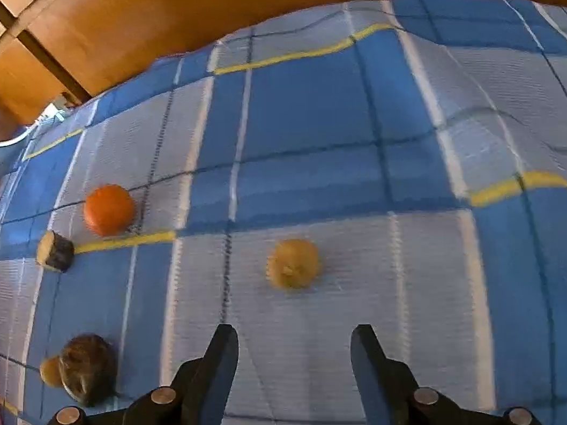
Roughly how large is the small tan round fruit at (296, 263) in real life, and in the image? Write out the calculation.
True size: about 2.5 cm
Endpoints: (267, 263), (319, 263)
Size in pixels = 319 - 267 = 52 px
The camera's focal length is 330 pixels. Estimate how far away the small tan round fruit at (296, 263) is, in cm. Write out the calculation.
Depth = focal length * true size / size in pixels = 330 * 2.5 / 52 = 15.9 cm
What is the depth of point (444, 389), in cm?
12.8
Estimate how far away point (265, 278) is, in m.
0.17
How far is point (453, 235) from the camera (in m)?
0.15
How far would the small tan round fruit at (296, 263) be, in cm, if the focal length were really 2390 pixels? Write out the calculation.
Depth = focal length * true size / size in pixels = 2390 * 2.5 / 52 = 114.9 cm
